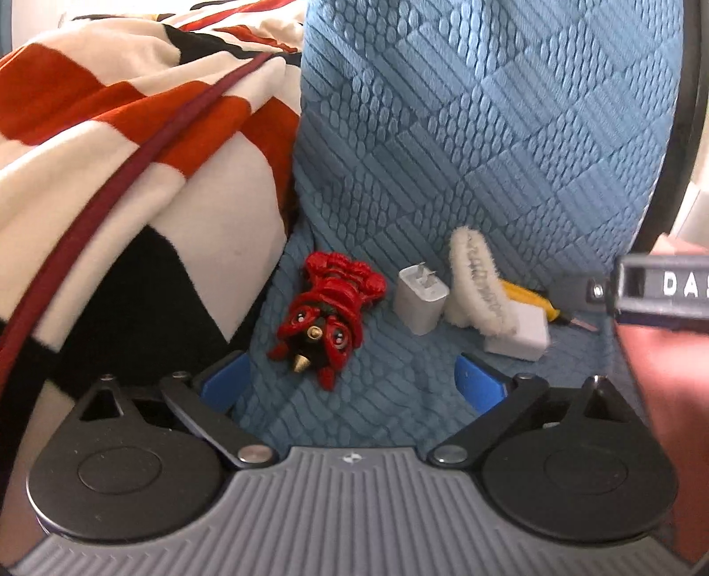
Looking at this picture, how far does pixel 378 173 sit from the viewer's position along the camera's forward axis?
1.033 feet

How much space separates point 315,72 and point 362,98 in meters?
0.05

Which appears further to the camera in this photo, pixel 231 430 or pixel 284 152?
pixel 284 152

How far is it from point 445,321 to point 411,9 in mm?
309

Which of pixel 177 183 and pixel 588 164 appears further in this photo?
pixel 588 164

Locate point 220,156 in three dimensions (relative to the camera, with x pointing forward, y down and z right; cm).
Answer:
(22.6, -9.7, -10.8)

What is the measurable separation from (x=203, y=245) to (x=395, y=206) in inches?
7.64

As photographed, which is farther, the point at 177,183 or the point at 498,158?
the point at 498,158

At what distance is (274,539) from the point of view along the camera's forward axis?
0.131 feet

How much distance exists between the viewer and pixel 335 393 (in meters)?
0.27

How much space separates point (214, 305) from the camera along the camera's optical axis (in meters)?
0.22

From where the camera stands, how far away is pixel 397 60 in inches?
9.96

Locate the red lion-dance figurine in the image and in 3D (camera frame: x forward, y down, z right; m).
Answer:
(330, 310), at (0.275, 0.021, -0.026)

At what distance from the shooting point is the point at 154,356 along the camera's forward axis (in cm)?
16.2

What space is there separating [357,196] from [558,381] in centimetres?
27.7

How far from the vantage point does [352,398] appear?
0.27 meters

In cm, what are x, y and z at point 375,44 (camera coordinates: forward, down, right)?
(24.7, -21.6, 1.2)

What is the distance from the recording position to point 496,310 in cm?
28.9
